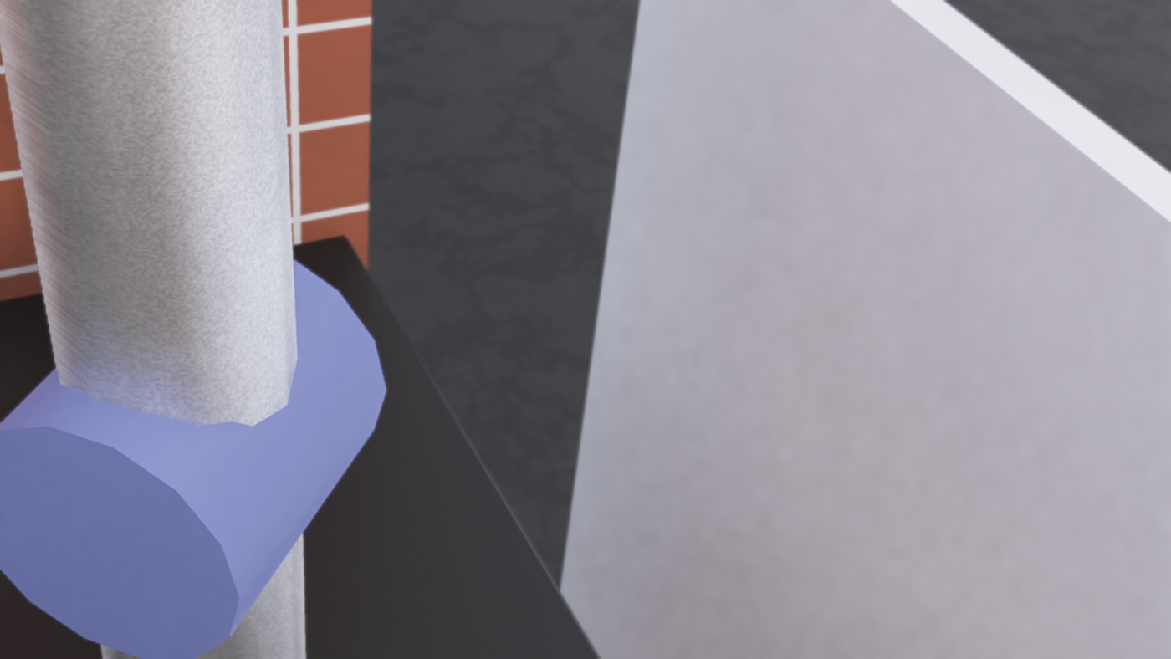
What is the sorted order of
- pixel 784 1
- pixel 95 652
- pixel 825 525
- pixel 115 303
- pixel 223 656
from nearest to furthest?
1. pixel 115 303
2. pixel 223 656
3. pixel 95 652
4. pixel 784 1
5. pixel 825 525

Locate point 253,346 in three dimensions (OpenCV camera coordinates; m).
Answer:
(-0.069, 0.004, 0.316)

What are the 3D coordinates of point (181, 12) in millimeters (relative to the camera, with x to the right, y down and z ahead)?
(-69, -54, 262)

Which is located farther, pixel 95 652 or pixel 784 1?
pixel 784 1

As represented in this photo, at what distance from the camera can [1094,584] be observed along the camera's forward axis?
0.532m

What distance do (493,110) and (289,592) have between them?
7.431 feet

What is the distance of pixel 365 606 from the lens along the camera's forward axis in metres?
0.547

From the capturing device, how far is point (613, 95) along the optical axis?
8.776 ft

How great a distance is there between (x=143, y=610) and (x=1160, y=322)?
0.319 metres

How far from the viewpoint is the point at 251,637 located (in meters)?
0.368

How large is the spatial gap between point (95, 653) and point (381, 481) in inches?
5.00

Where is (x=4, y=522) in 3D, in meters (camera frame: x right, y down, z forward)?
(-0.127, 0.042, 0.333)

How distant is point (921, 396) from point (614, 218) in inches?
10.22

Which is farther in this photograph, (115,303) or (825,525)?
(825,525)

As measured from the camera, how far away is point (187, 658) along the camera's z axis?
340mm

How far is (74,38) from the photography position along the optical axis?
262 mm

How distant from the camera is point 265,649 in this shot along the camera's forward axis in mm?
375

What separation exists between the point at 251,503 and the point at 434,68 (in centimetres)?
242.2

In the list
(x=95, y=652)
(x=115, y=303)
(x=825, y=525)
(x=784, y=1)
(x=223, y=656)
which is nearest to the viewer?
(x=115, y=303)

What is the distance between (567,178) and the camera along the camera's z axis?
2.456 m

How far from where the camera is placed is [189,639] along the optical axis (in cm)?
33.5

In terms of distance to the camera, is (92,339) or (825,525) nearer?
(92,339)

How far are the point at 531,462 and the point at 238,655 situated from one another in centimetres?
157.2
